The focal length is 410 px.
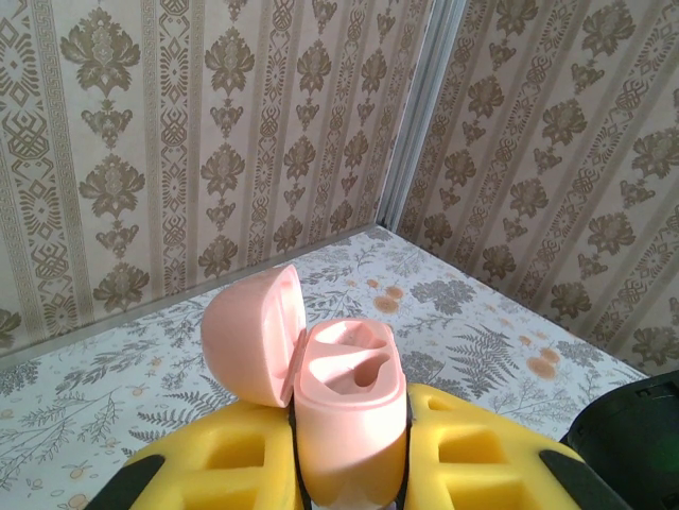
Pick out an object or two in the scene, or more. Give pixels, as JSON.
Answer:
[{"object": "open pink case", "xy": [345, 388]}]

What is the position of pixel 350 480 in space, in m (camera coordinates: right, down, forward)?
(0.001, 0.037, 0.067)

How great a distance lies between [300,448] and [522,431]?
0.037 meters

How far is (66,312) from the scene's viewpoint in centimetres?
47.8

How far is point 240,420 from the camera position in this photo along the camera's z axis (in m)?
0.071

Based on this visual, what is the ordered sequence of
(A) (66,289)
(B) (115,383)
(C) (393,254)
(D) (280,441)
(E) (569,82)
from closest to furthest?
1. (D) (280,441)
2. (B) (115,383)
3. (A) (66,289)
4. (E) (569,82)
5. (C) (393,254)

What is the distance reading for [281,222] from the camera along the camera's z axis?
27.24 inches

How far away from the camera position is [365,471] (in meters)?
0.067

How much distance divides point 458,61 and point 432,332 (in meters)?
0.490

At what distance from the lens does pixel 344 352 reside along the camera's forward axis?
0.280 ft

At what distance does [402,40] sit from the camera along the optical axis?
2.291 ft

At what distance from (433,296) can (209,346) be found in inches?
25.16

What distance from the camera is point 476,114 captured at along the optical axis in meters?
0.750

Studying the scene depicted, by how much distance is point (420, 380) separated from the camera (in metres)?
0.516

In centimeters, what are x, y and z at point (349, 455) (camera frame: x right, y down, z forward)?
(0.1, 3.2, 6.6)

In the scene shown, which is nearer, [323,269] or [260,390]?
[260,390]

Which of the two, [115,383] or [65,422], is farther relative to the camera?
[115,383]

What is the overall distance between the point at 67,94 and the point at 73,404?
11.52 inches
